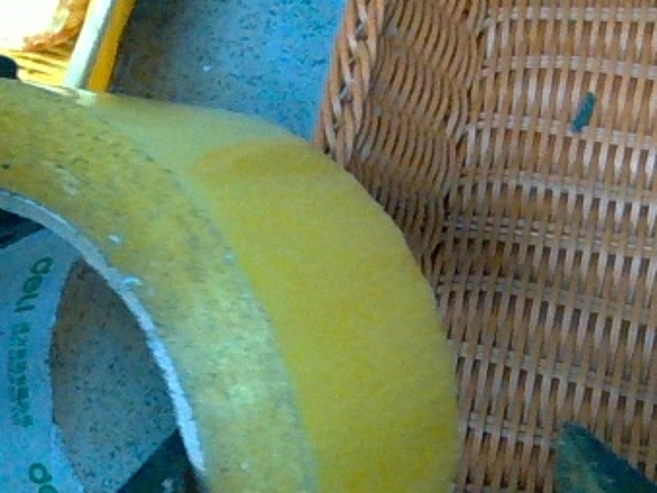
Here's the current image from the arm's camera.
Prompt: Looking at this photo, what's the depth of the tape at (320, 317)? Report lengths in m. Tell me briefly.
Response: The depth of the tape at (320, 317) is 0.10 meters.

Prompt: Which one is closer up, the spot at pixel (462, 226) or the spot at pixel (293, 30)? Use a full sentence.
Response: Between the spot at pixel (462, 226) and the spot at pixel (293, 30), the one that comes first in depth is the spot at pixel (462, 226).

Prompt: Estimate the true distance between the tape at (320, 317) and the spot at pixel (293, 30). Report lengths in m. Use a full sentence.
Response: The direct distance between the tape at (320, 317) and the spot at pixel (293, 30) works out to 0.25 meters.

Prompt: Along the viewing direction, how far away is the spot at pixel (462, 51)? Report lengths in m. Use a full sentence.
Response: The z-distance from the camera to the spot at pixel (462, 51) is 0.28 meters.

